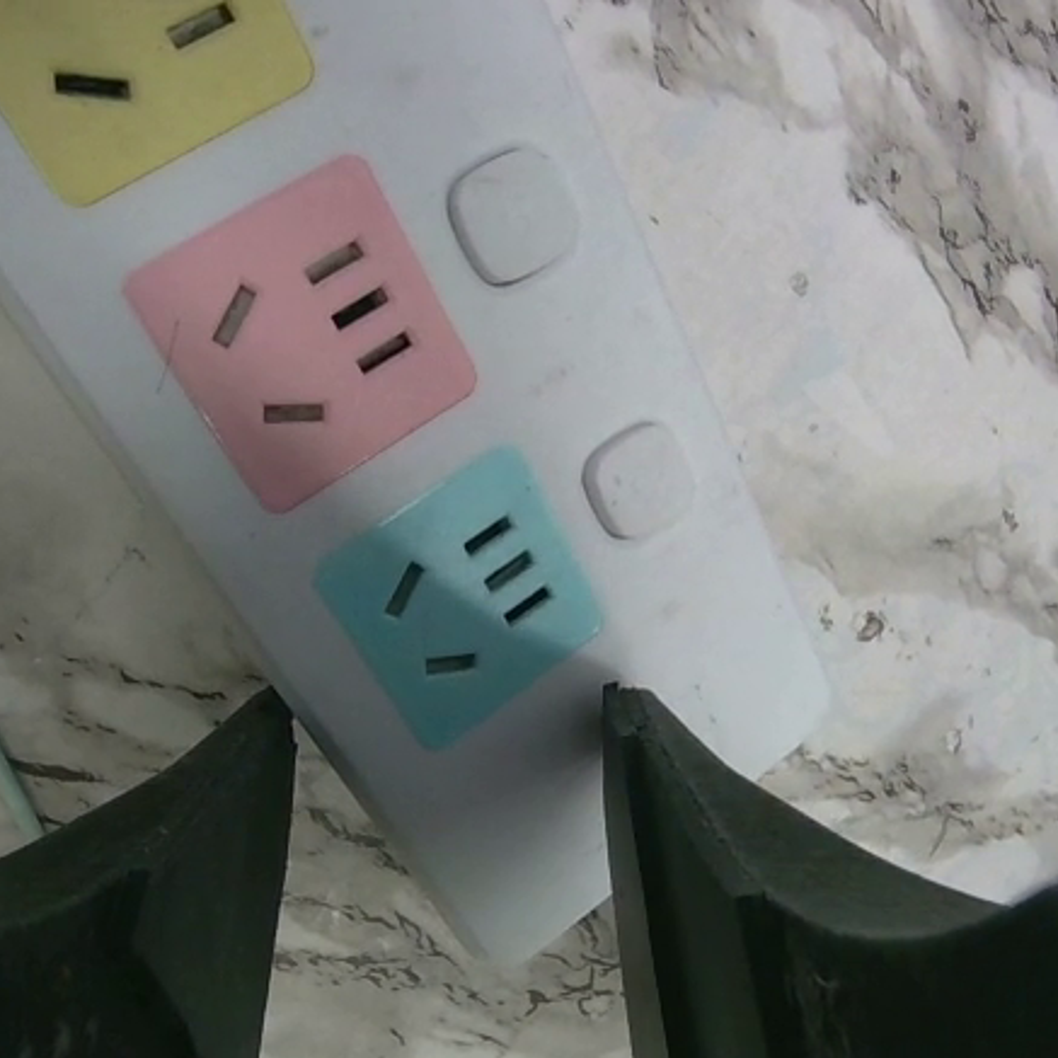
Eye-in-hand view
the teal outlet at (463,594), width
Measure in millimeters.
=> 33
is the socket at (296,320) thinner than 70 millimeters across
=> yes
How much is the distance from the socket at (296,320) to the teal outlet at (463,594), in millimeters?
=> 42
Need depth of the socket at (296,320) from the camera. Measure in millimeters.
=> 115
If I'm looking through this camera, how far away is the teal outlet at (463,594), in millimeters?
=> 132
